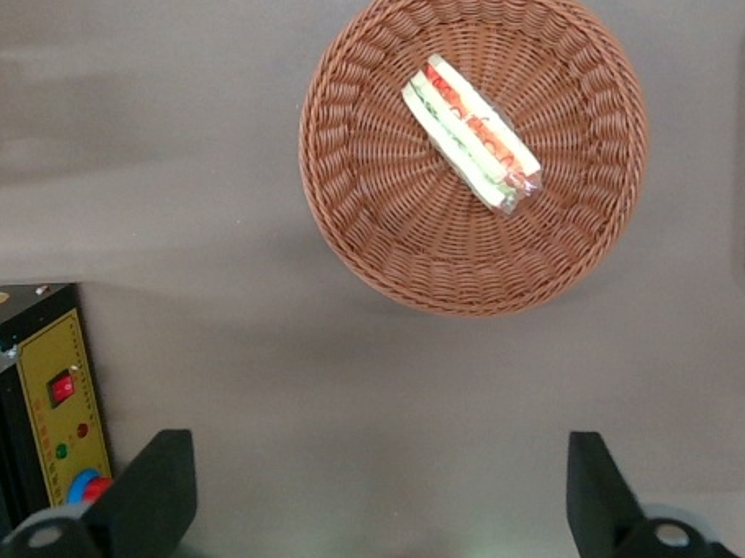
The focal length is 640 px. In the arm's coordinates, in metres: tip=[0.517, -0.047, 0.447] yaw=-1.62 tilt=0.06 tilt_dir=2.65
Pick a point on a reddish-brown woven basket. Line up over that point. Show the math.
Reddish-brown woven basket: pixel (401, 220)
Spot straight below the gripper: (429, 190)
Offset right in the picture ~ -0.027 m
Offset up in the picture ~ -0.028 m
Picture right, in the arm's axes = (cos(yaw), sin(yaw)) = (cos(-1.62), sin(-1.62)) = (-0.049, -0.999)
Picture up, in the arm's axes = (-sin(yaw), cos(yaw)) = (0.999, -0.049)
Move = offset right * picture right + offset up * picture up = -0.027 * (-0.049, -0.999) + (-0.028) * (0.999, -0.049) = (-0.027, 0.028) m
Target = tip + move = (0.517, -0.047) + (-0.027, 0.028) = (0.490, -0.019) m
Length of the move = sqrt((-0.027)**2 + 0.028**2) = 0.039 m
Lined up before the move (within 0.02 m)? 0.039 >= 0.02, so no
